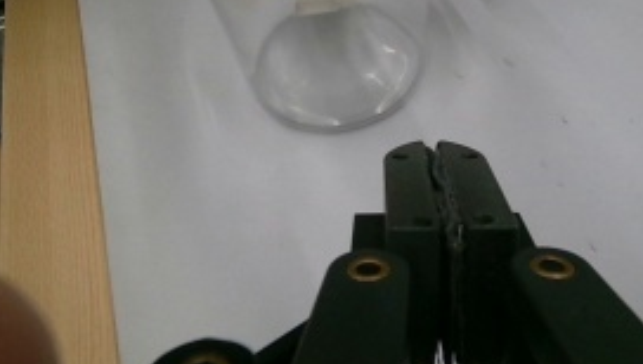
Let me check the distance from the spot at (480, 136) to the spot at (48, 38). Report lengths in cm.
22.9 cm
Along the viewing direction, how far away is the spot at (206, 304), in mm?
182 mm
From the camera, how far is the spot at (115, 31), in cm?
25.4 cm
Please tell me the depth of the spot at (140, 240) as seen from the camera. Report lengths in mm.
198 mm
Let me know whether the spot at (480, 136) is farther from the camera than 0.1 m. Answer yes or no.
yes
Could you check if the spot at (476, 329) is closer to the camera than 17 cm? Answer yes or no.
yes
